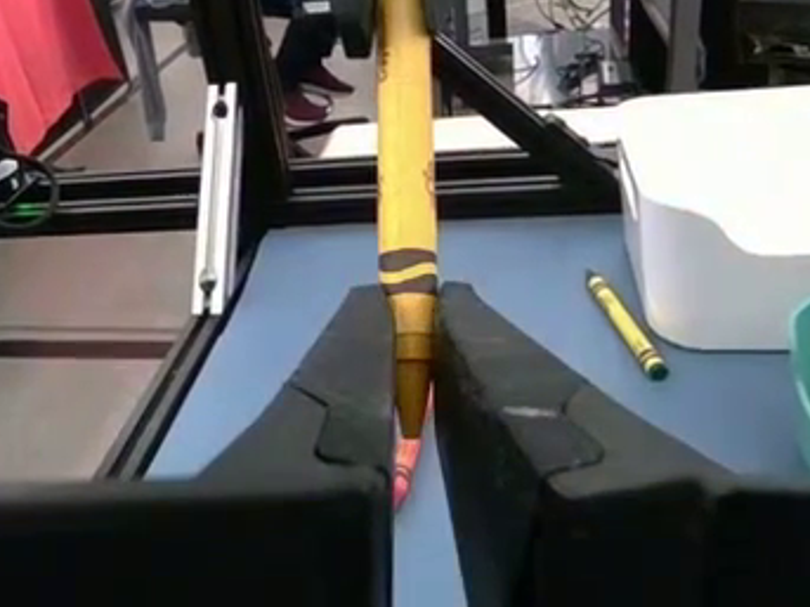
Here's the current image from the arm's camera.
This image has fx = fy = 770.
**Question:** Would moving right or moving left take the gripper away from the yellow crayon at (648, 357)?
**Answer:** Left

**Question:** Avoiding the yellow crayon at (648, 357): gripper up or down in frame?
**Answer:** Up

